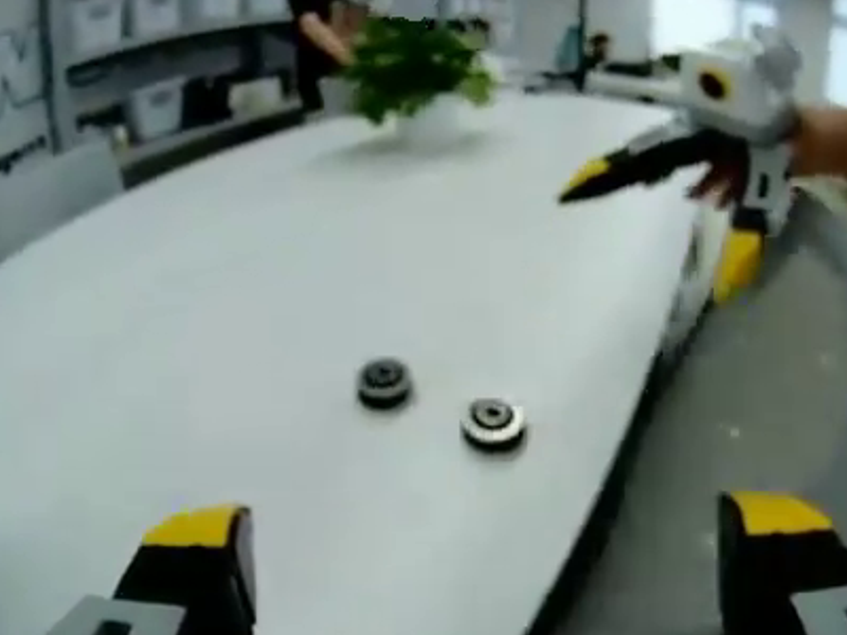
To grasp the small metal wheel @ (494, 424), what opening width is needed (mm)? 41
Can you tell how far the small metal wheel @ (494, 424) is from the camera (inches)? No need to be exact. 11
